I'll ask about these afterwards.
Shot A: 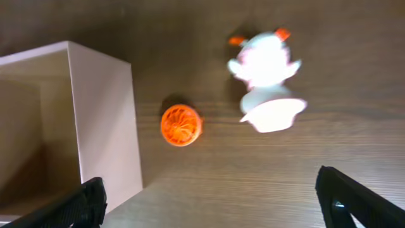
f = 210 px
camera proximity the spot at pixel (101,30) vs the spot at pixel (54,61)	The spot at pixel (54,61)
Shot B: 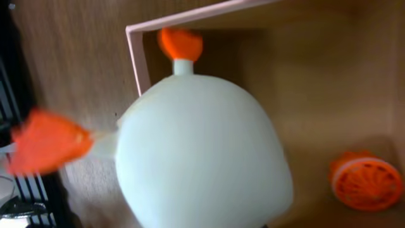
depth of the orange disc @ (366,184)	18.0cm
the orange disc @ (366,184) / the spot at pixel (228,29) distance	18.9cm
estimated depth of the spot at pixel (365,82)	18.3cm
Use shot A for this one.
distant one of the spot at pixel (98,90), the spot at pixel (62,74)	The spot at pixel (62,74)
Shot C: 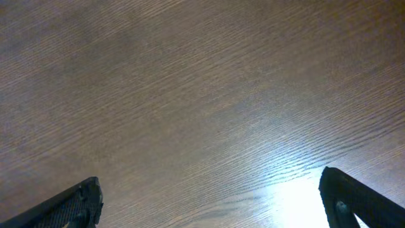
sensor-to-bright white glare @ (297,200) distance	28.1cm
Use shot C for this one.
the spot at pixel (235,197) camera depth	27.6cm
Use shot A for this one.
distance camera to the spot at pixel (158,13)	29.4cm
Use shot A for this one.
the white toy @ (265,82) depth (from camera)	21.6cm
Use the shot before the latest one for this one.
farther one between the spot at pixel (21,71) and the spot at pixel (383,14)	The spot at pixel (21,71)
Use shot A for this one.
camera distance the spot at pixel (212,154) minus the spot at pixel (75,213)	19.7cm
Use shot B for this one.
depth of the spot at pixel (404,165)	19.0cm
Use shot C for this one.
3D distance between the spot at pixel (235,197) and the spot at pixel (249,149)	6.8cm
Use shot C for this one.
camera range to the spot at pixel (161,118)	26.3cm
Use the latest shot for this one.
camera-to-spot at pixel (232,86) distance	26.4cm
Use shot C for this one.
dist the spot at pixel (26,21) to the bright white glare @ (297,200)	41.5cm
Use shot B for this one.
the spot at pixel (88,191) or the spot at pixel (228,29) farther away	The spot at pixel (88,191)
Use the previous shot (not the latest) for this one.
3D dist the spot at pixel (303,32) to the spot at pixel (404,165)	15.5cm
